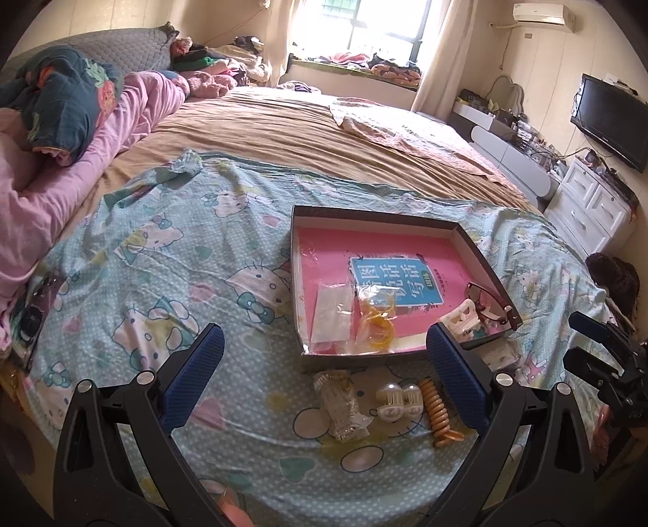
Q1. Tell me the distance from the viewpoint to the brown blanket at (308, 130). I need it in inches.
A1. 29.8

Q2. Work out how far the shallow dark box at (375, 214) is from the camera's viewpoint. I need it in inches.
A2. 15.0

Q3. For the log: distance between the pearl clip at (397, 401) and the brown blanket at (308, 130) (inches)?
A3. 31.8

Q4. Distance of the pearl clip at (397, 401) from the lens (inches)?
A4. 7.1

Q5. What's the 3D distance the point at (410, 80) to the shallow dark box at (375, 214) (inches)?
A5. 110.1

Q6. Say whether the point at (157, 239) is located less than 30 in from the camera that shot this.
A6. yes

